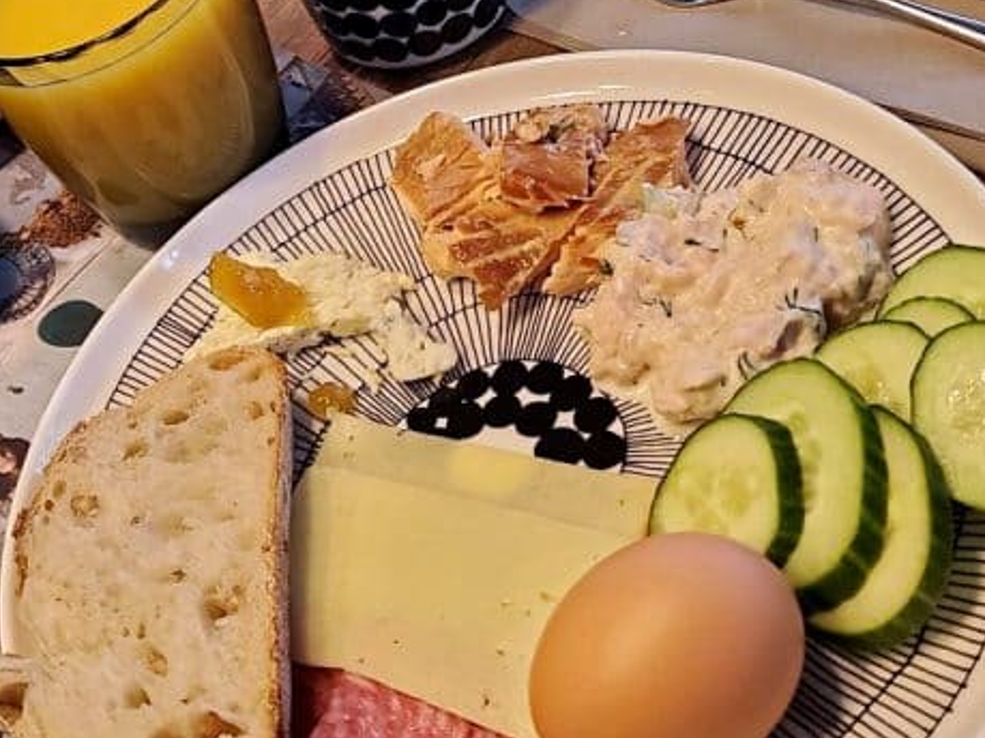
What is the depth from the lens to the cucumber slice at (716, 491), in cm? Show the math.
Edge pixels: (654, 492), (801, 531)
Actual span across the line of sight: about 3.4 cm
Apparent span = sqrt((801 - 654)^2 + (531 - 492)^2) = 152 px
Focal length: about 1470 px
Depth = focal length * actual span / apparent span = 1470 * 3.4 / 152 = 32.9 cm
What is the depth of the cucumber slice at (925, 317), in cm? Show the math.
Edge pixels: (878, 315), (972, 317)
Actual span across the line of sight: about 2.2 cm
Apparent span = sqrt((972 - 878)^2 + (317 - 315)^2) = 94 px
Depth = focal length * actual span / apparent span = 1470 * 2.2 / 94 = 34.4 cm
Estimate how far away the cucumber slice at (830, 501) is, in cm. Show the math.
Edge pixels: (771, 367), (855, 592)
Actual span across the line of sight: about 5.2 cm
Apparent span = sqrt((855 - 771)^2 + (592 - 367)^2) = 240 px
Depth = focal length * actual span / apparent span = 1470 * 5.2 / 240 = 31.9 cm
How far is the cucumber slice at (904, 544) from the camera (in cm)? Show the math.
Edge pixels: (908, 423), (841, 641)
Actual span across the line of sight: about 4.7 cm
Apparent span = sqrt((908 - 841)^2 + (641 - 423)^2) = 228 px
Depth = focal length * actual span / apparent span = 1470 * 4.7 / 228 = 30.3 cm
